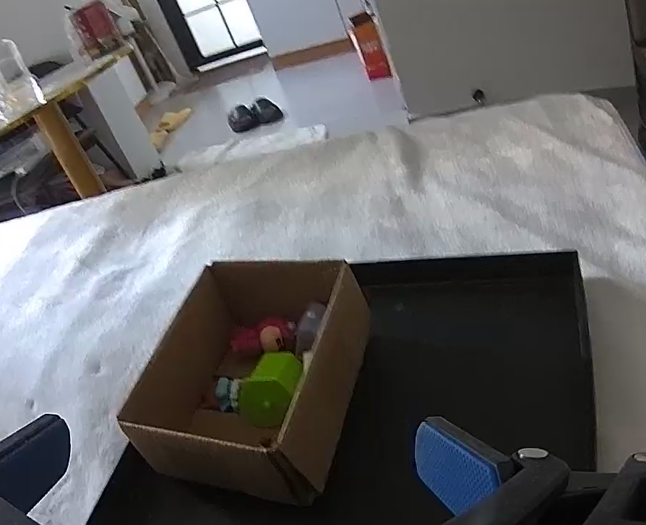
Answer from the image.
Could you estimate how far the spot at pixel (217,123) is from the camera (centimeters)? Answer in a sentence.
Along the camera's viewing axis, the spot at pixel (217,123) is 253.2 cm out.
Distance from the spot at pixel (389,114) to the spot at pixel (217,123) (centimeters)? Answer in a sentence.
The vector from the spot at pixel (217,123) to the spot at pixel (389,114) has a length of 90.9 cm.
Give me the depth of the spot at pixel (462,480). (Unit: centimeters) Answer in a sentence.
In this image, the depth of the spot at pixel (462,480) is roughly 10.3 cm.
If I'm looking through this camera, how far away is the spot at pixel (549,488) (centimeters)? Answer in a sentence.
The z-distance from the camera to the spot at pixel (549,488) is 7.7 cm.
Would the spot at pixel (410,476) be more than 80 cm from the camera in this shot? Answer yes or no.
No.
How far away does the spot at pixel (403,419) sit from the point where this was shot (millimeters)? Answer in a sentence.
The spot at pixel (403,419) has a depth from the camera of 438 mm.
